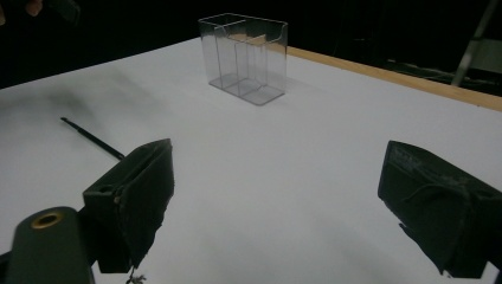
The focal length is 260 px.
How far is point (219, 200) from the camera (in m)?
0.23
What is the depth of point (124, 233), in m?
0.07
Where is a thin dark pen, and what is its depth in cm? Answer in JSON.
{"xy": [88, 135], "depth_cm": 32.7}
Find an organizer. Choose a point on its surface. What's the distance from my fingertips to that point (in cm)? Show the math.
Where the fingertips would meet: at (270, 161), depth ≈ 11.2 cm
Organizer: at (229, 50), depth ≈ 36.0 cm
Forward = object depth − fingertip depth = 36.0 − 11.2 = 24.8 cm
Right of the fingertips ≈ -3.8 cm
Down from the fingertips ≈ -13.8 cm
Total distance = √(forward² + right² + down²) = √(24.8² + (-3.8)² + (-13.8)²) = 28.6 cm
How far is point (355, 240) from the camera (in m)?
0.20
